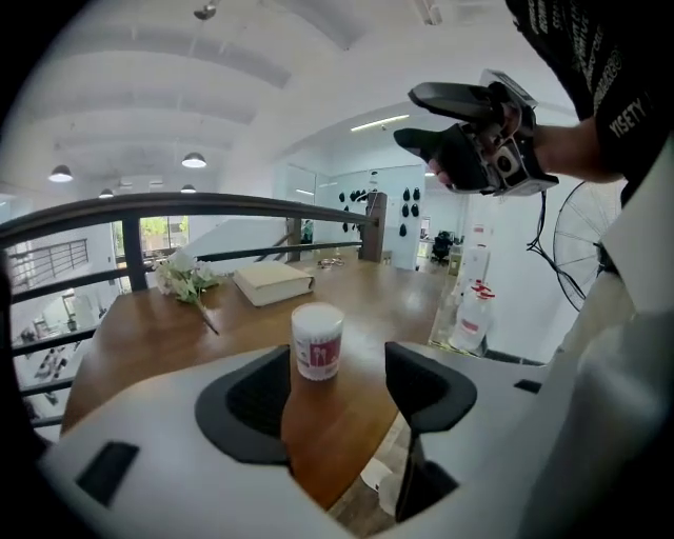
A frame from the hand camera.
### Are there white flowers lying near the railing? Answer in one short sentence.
Yes, there are white flowers near the railing.

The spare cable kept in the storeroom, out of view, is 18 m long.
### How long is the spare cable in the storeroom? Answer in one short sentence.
The spare cable is 18 m long.

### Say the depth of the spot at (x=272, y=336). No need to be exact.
9 inches

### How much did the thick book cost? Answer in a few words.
Can't tell from the photo.

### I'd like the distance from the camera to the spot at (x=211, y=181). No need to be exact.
171 inches

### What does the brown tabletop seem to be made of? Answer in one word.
Wood

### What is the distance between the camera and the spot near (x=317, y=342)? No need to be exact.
6 inches

